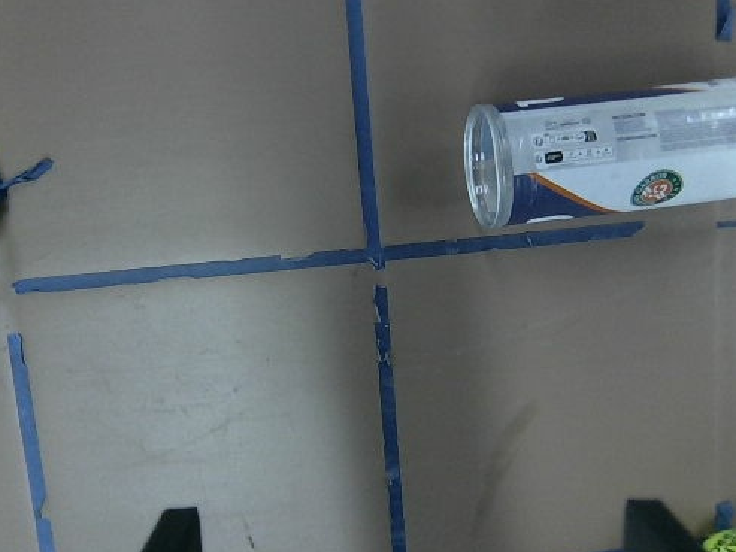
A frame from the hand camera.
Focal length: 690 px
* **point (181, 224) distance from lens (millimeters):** 447
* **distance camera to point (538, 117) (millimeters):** 390
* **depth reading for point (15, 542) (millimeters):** 469
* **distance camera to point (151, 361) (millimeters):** 459
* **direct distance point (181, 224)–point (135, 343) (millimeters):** 86
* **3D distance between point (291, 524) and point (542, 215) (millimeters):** 273
